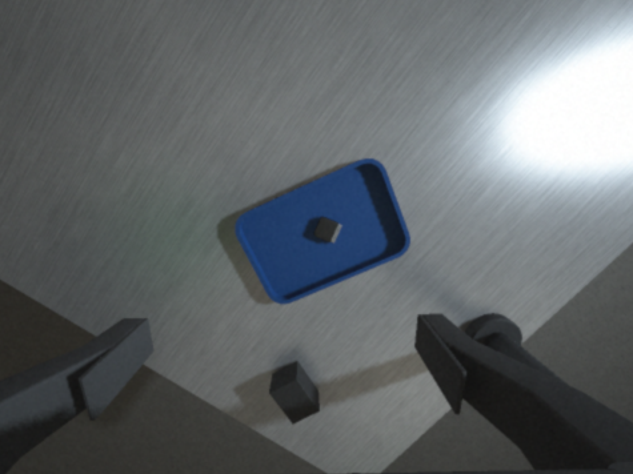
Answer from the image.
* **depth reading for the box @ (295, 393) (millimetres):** 424
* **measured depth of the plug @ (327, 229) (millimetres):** 393
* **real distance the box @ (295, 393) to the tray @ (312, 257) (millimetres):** 225
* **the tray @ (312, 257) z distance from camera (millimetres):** 415
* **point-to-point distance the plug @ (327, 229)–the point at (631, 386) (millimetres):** 2470
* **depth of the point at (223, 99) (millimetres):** 359
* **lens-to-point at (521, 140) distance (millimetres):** 389
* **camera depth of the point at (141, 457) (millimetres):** 1637
